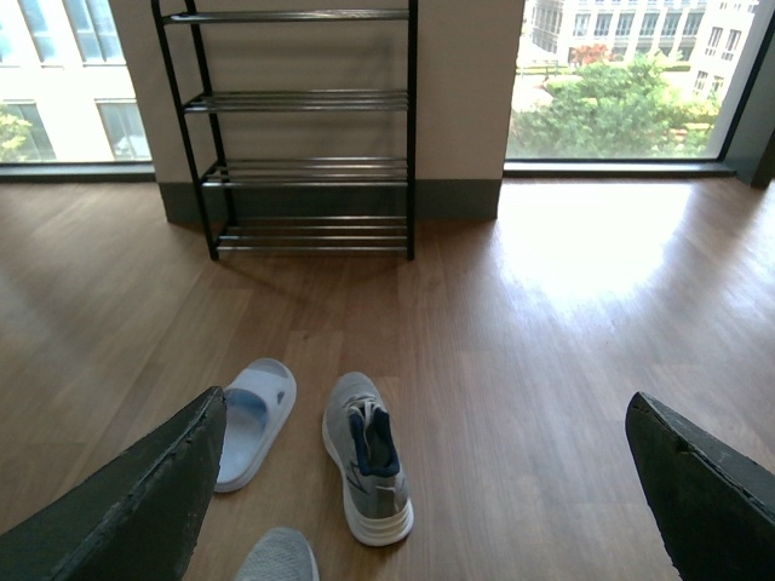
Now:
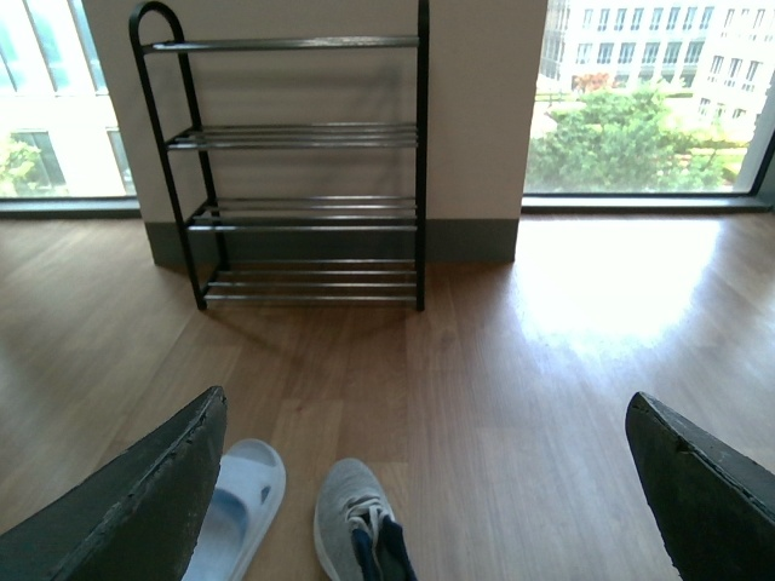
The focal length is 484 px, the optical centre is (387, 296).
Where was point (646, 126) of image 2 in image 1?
[643, 101]
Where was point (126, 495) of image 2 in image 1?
on the gripper
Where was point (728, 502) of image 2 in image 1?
on the gripper
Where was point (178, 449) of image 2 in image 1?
on the gripper
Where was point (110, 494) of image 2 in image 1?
on the gripper
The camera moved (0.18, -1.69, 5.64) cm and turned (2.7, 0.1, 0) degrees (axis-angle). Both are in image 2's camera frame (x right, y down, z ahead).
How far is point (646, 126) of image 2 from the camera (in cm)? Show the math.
In image 1: (643, 101)
Lens distortion: small
With the camera's turn undone = (643, 101) rotated by (-2.7, -0.1, 0) degrees = (637, 127)
Disparity in x = 637 - 646 = -9 px, too small to triangulate
Depth by eye ≈ 154.5 cm
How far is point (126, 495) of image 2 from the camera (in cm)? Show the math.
In image 1: it moves with the camera, so can't triangulate
Depth by eye ≈ 6.7 cm
